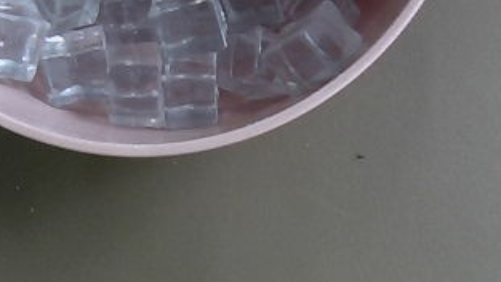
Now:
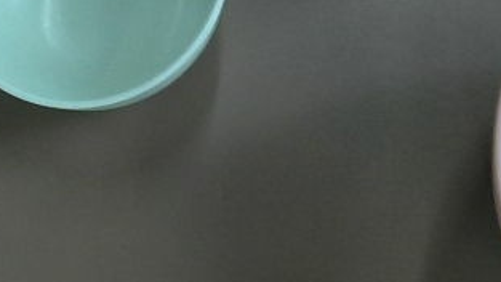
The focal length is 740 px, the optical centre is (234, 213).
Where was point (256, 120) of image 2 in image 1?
out of view
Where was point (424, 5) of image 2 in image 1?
out of view
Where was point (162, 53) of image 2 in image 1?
out of view
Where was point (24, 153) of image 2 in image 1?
out of view
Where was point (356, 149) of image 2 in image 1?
out of view
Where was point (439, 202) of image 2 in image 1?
out of view
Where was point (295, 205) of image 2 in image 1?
out of view
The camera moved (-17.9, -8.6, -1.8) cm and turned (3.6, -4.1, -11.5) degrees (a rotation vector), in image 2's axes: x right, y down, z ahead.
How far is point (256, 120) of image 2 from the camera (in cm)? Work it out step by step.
In image 1: out of view, so can't triangulate
Depth by eye ≈ 36.9 cm
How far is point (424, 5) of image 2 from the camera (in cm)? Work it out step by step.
In image 1: out of view, so can't triangulate
Depth by eye ≈ 36.6 cm
